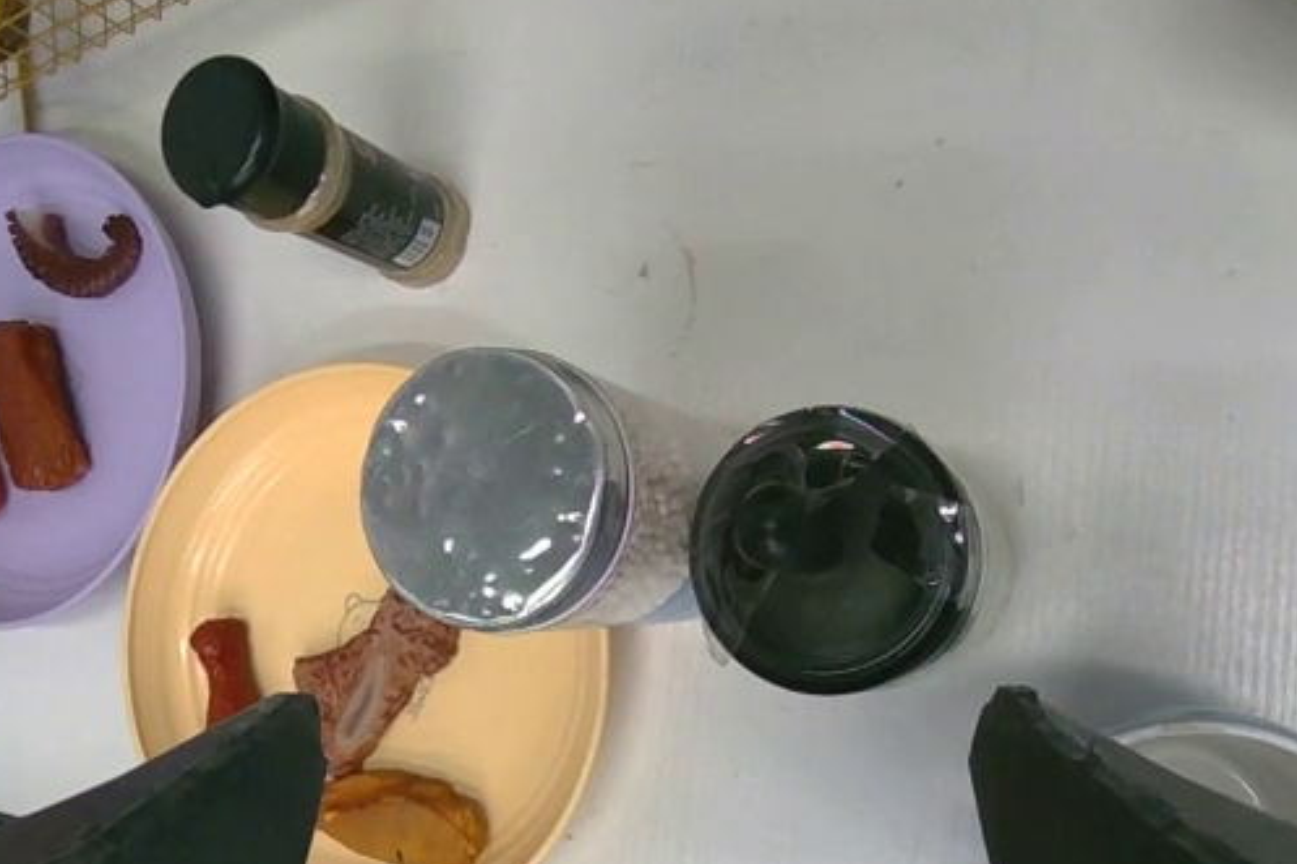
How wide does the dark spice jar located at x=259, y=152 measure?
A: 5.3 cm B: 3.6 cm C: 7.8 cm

B

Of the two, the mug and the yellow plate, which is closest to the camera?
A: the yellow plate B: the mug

B

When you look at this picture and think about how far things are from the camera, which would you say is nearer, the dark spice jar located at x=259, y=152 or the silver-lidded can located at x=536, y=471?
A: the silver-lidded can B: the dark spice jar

A

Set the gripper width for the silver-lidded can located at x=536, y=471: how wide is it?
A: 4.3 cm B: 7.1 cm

B

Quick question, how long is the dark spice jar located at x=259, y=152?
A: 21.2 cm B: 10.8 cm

B

